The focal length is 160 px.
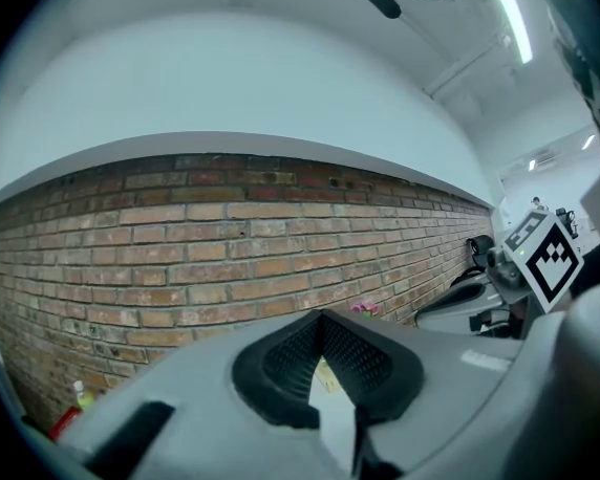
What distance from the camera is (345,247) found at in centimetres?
55.1

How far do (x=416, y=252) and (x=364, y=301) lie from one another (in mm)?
414

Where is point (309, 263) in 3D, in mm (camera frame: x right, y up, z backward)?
(31, -75, -500)

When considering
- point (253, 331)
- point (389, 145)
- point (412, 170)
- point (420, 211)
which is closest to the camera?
point (253, 331)

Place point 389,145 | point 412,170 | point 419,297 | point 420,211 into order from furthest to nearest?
point 420,211 > point 419,297 > point 412,170 > point 389,145

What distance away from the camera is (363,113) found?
1.682 ft

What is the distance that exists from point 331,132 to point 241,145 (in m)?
0.280

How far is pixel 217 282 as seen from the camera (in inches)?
16.28

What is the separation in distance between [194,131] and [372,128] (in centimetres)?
61.9

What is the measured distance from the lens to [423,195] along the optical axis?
0.784 m

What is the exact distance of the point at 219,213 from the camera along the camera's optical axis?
0.442 m

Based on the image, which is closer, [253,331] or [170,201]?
[253,331]

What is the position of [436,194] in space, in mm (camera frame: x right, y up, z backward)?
(957, 319, -854)

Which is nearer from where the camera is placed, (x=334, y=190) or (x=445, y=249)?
(x=334, y=190)

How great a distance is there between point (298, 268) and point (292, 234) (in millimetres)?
110

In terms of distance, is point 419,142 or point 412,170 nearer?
point 412,170

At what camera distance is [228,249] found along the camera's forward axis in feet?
1.430

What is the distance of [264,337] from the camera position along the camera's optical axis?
2.88 inches

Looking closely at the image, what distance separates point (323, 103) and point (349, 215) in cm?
43.1

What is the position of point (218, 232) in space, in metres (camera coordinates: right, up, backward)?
(-0.233, 0.021, -0.434)

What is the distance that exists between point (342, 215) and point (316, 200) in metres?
0.114

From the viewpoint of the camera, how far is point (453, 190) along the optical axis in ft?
2.628

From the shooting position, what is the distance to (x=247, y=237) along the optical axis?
0.457 metres
